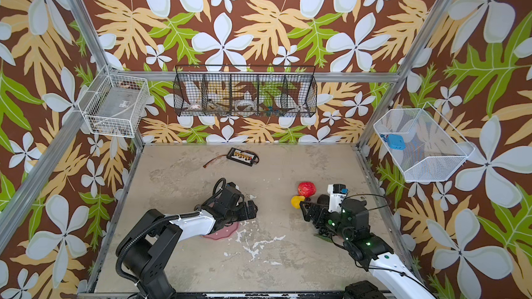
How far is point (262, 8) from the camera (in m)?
0.767
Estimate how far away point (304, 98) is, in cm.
100.8
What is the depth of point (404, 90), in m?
0.951
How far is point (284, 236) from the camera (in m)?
0.914
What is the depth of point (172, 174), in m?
1.104
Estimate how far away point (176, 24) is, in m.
0.806
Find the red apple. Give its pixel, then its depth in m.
(308, 189), 0.981 m
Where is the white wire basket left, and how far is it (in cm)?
(112, 105), 86.6 cm
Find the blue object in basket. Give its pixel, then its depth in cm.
(395, 141), 87.2 cm
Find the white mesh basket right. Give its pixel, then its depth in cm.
(434, 149), 79.4 cm
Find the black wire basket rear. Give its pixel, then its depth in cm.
(204, 90), 97.2 cm
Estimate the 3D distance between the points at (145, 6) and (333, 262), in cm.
110.2
